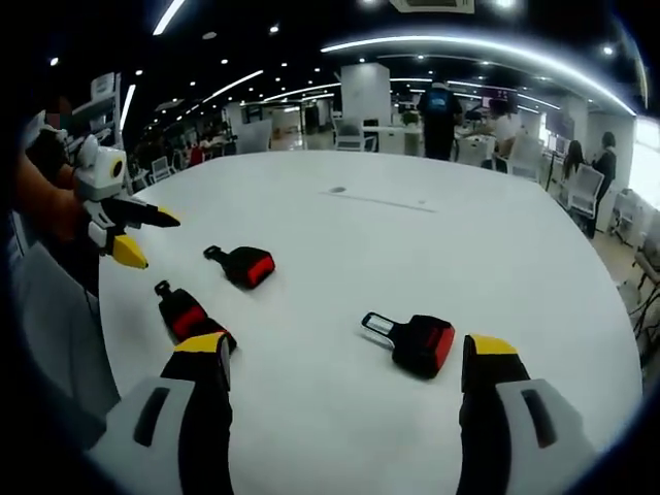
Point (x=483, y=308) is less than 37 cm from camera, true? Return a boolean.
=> True
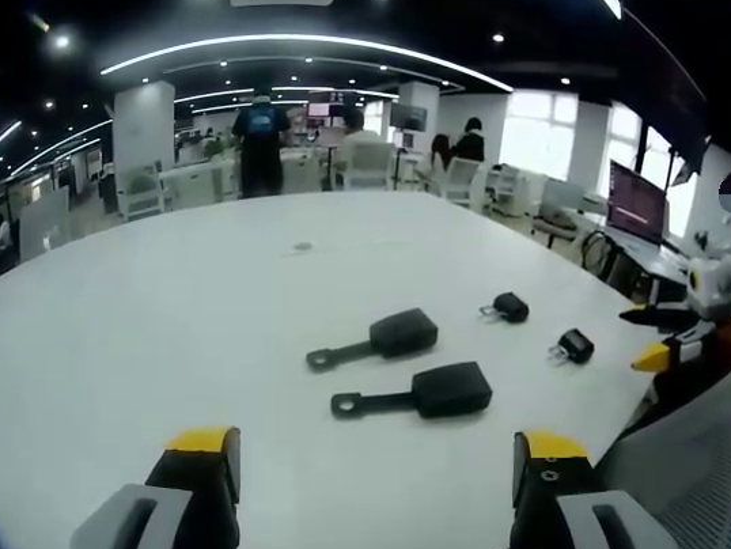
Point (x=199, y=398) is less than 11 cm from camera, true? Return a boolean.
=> False
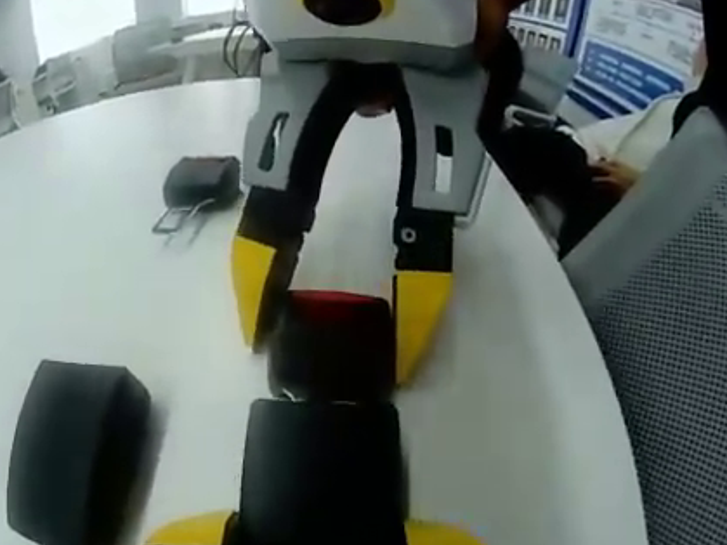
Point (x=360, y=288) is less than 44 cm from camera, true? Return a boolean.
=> True
